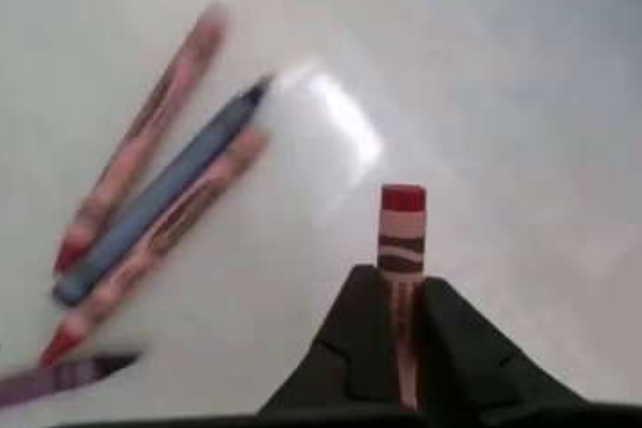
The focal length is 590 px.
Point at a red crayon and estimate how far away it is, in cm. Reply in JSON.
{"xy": [193, 56], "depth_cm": 17.3}
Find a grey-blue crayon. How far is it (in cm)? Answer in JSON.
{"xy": [183, 172], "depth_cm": 16.4}
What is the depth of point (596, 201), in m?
0.180
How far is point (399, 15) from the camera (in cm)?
18.7
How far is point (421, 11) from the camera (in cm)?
18.8
